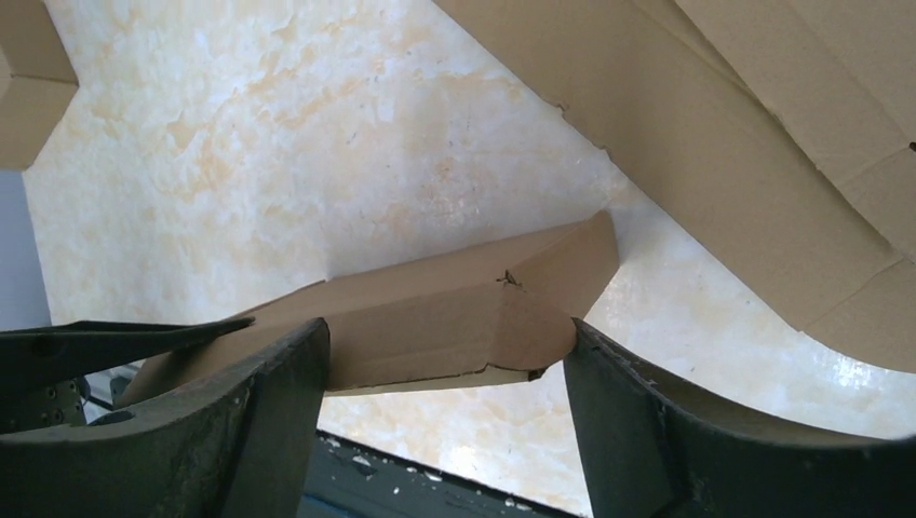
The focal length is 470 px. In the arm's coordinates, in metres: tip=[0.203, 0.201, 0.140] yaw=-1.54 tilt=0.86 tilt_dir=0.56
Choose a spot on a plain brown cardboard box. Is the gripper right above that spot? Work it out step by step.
Plain brown cardboard box: at (742, 97)
Spot straight below the gripper: (445, 326)
Error right in the picture ≈ 0.078 m
Error up in the picture ≈ 0.085 m
Picture right, in the arm's axes = (cos(yaw), sin(yaw)) = (cos(-1.54), sin(-1.54)) = (0.031, -1.000)
Picture up, in the arm's axes = (-sin(yaw), cos(yaw)) = (1.000, 0.031)
Move = error right × picture right + error up × picture up = 0.078 × (0.031, -1.000) + 0.085 × (1.000, 0.031) = (0.087, -0.075) m
New position = tip + move = (0.203, 0.201) + (0.087, -0.075) = (0.290, 0.126) m
Length of the move = √(0.087² + (-0.075)²) = 0.115 m
Lined up (within 0.02 m)? 0.115 ≥ 0.02, so no
